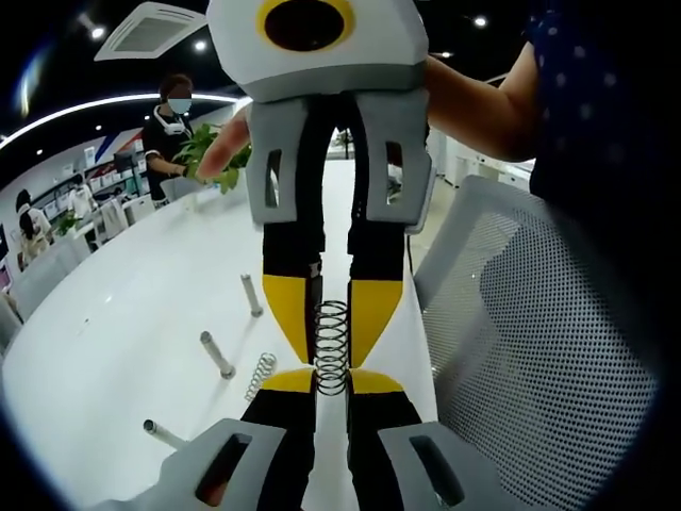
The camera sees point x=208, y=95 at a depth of 3.281m.
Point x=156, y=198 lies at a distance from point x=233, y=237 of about 1.122m.
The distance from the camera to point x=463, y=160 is 3.321m.
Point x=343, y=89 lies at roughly 0.077m from the camera.
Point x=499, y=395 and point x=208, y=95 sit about 5.767m from each other.
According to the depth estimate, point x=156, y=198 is 1.042m from the camera.
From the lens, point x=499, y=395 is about 0.121m away.
